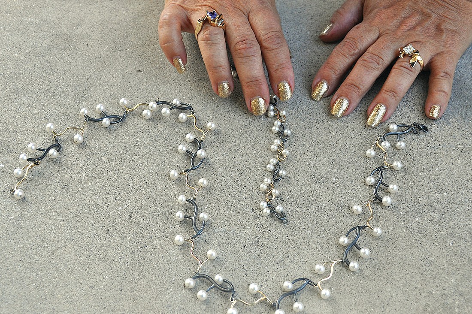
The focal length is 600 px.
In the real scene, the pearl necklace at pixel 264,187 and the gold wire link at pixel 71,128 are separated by 6.3 inches, point to point.
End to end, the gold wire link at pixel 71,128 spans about 1.0 inches.
